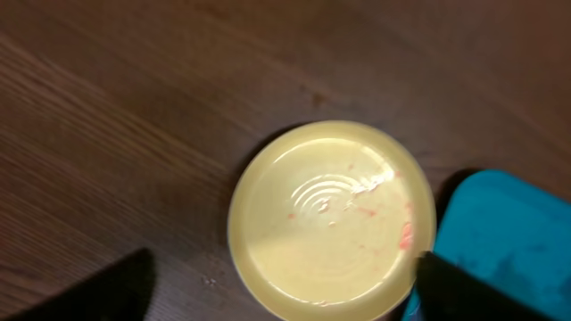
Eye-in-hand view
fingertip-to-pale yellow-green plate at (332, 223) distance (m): 0.19
